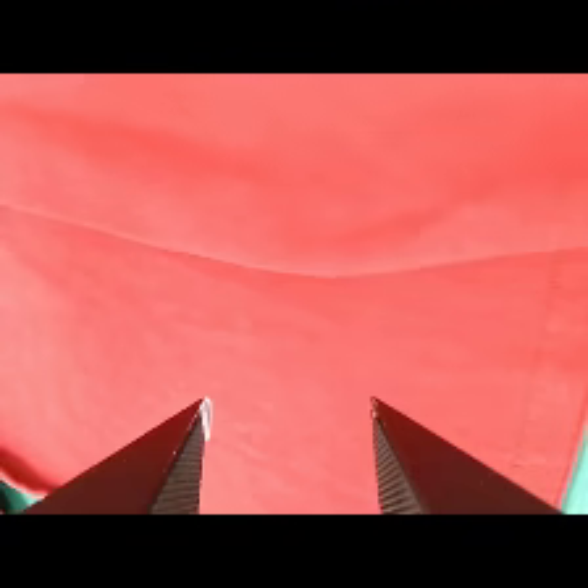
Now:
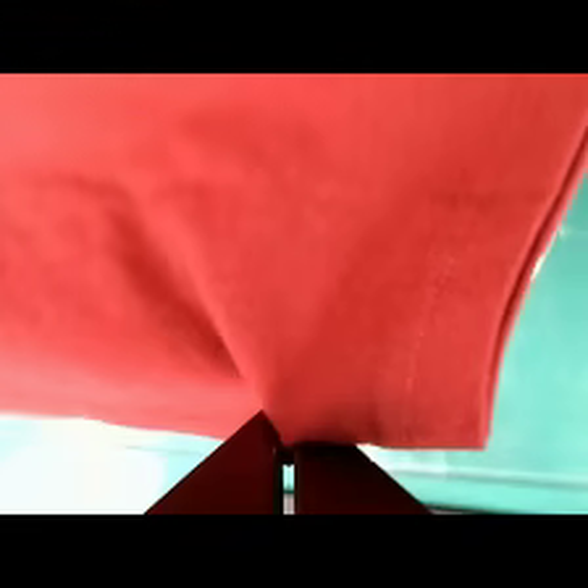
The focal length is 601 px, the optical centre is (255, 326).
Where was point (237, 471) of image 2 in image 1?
on the gripper
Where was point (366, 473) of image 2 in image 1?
on the gripper
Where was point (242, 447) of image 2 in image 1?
on the gripper
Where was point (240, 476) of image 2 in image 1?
on the gripper
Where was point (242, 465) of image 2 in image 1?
on the gripper
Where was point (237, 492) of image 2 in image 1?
on the gripper
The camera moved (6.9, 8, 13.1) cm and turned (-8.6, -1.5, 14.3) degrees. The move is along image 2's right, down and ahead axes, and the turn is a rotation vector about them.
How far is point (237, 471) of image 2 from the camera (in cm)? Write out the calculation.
Same point in image 1: it moves with the camera, so can't triangulate
Depth by eye: about 12.0 cm
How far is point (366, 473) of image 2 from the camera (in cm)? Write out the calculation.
Same point in image 1: it moves with the camera, so can't triangulate
Depth by eye: about 12.1 cm
